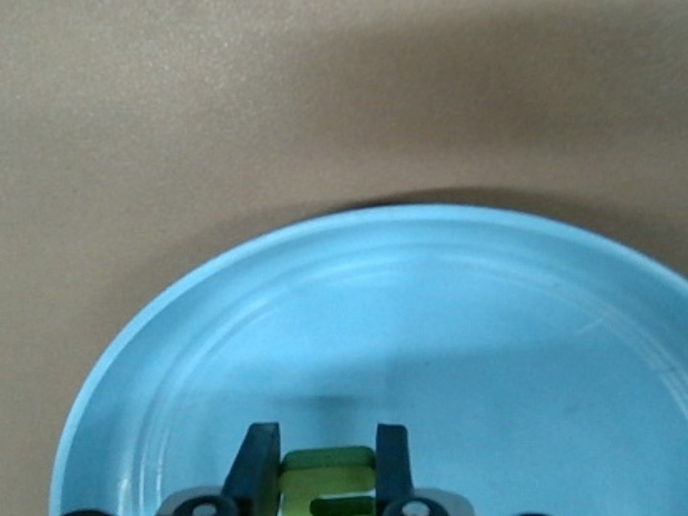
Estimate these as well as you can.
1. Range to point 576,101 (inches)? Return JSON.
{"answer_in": 6.0}
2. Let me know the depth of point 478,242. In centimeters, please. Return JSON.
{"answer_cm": 15.1}
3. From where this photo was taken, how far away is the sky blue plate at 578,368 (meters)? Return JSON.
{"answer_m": 0.165}
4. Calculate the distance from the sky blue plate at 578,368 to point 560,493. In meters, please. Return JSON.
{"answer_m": 0.038}
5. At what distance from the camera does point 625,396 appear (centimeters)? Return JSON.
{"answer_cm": 16.5}
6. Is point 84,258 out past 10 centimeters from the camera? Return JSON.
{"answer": true}
